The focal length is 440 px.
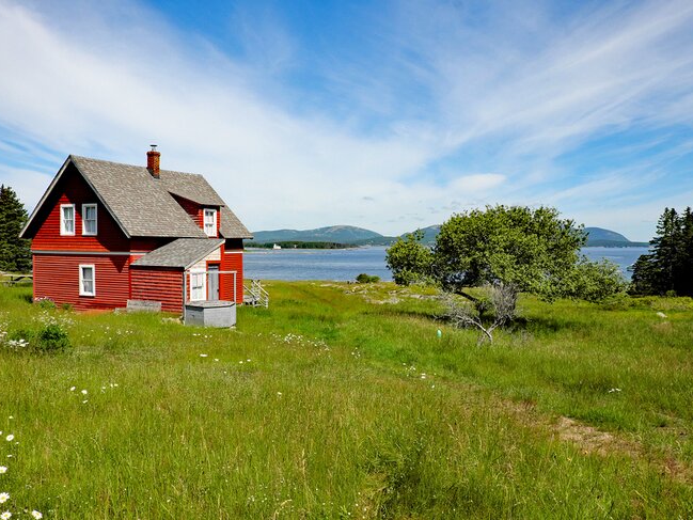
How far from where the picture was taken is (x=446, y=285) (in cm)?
2780

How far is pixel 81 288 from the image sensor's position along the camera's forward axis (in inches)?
1103

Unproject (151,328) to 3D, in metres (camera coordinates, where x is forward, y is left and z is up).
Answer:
(18.58, 8.28, -2.90)

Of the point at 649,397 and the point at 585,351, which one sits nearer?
the point at 649,397

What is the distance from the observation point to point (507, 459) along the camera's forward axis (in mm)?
5115

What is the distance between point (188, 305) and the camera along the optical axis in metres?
22.8

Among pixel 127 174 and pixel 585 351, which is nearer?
pixel 585 351

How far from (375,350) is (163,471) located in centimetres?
1343

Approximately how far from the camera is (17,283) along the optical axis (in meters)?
37.9

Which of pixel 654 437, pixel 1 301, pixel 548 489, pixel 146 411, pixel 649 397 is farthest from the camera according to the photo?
pixel 1 301

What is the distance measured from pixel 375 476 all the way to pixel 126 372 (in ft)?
21.1

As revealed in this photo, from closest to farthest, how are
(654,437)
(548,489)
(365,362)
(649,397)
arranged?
(548,489) < (654,437) < (649,397) < (365,362)

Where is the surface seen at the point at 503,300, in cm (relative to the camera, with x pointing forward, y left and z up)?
(2184, -781, -203)

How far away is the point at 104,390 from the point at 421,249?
2315 cm

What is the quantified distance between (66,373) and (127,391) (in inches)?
76.1

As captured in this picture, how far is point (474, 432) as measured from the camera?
585 cm

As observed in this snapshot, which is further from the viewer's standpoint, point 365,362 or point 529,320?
point 529,320

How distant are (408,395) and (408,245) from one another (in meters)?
21.2

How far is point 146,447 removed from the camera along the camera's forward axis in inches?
197

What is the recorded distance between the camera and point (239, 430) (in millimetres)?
5595

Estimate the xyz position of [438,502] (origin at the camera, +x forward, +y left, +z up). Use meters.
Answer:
(4.20, -0.88, -2.32)

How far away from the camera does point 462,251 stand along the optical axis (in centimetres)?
2726

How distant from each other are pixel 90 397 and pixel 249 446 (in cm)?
355
